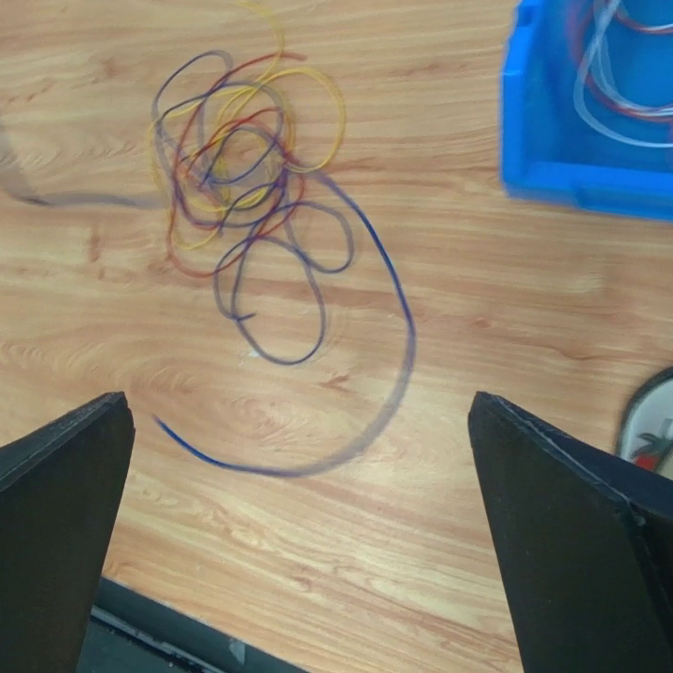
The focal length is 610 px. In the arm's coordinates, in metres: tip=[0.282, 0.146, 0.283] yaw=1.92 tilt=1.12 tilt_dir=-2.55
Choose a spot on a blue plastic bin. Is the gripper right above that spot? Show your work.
Blue plastic bin: at (627, 188)
Where the gripper would land: (490, 427)
Gap right in the image ~ 0.088 m
Gap up in the image ~ 0.123 m
Image right, in the arm's axes = (cos(yaw), sin(yaw)) = (cos(1.92), sin(1.92)) = (-0.342, 0.940)
Image up, in the arm's axes = (-sin(yaw), cos(yaw)) = (-0.940, -0.342)
Move = gap right * image right + gap up * image up = 0.088 * (-0.342, 0.940) + 0.123 * (-0.940, -0.342) = (-0.146, 0.041) m
New position = tip + move = (0.282, 0.146) + (-0.146, 0.041) = (0.136, 0.187) m
Length of the move = sqrt((-0.146)**2 + 0.041**2) = 0.152 m
Lined up (within 0.02 m)? 0.152 >= 0.02, so no
